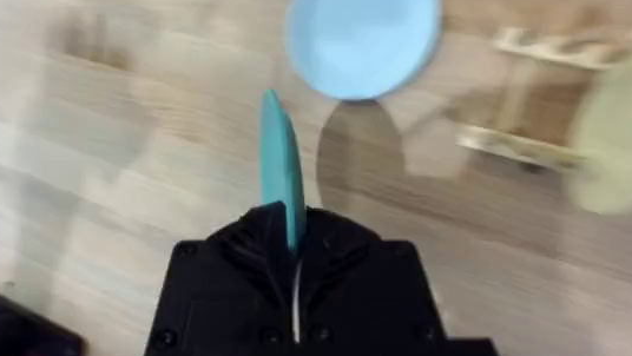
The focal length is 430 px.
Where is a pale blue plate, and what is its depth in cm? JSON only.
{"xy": [362, 24], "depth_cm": 33.0}
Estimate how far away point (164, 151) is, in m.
0.41
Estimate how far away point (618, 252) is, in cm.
30.0
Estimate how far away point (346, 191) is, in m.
0.36
